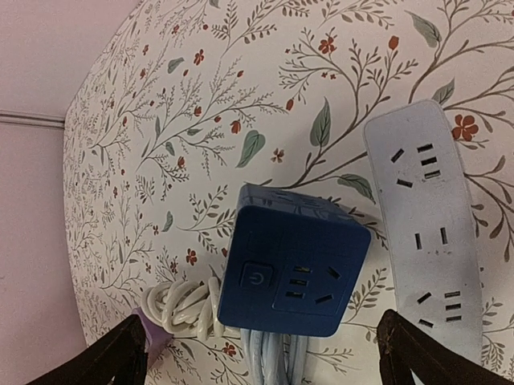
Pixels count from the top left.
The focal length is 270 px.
If I put my fingers on the left side of the white power strip near 423,194, from the camera's view, are they between the white power strip near 423,194 and the blue cube socket near 297,252?
yes

If motion from the blue cube socket near 297,252's position to the white power strip near 423,194's position continued one more equal step, would it end up to the left or right of the white power strip near 423,194?
right

